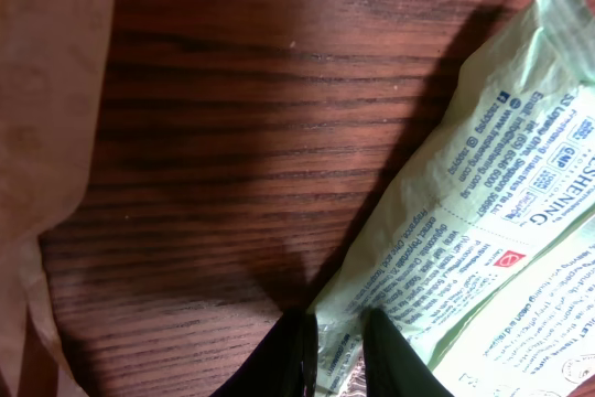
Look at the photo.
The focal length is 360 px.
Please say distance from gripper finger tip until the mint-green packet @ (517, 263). 50 mm
